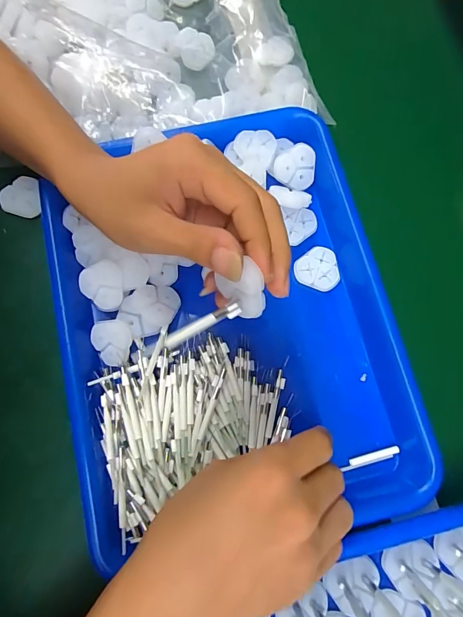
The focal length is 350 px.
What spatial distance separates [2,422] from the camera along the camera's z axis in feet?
0.900

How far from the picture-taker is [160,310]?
27.7cm

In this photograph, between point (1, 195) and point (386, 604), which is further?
point (1, 195)

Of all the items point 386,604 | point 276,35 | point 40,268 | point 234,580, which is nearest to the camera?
point 234,580

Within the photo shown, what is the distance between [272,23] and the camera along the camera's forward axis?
354 millimetres

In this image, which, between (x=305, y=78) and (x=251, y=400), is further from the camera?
(x=305, y=78)

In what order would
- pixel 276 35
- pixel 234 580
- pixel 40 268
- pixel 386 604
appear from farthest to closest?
pixel 276 35, pixel 40 268, pixel 386 604, pixel 234 580

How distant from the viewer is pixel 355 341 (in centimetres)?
29.3

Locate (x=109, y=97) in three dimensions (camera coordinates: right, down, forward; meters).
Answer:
(-0.105, -0.181, 0.304)

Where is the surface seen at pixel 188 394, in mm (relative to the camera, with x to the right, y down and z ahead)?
(-31, 62, 256)

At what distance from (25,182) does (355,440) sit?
0.350m

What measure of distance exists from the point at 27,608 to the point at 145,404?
0.488 ft

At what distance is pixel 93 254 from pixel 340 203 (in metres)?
0.217

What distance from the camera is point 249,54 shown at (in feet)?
1.069

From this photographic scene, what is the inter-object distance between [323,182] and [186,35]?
0.654 feet

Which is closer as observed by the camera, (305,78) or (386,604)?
(386,604)

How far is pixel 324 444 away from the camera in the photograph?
0.211 m

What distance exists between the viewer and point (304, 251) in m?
0.305

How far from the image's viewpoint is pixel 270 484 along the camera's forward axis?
177 mm

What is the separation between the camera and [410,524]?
0.794 feet

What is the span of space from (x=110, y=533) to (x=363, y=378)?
0.707 ft

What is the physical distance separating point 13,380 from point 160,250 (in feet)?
0.603

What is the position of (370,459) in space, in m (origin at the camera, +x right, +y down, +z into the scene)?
(0.106, 0.116, 0.271)
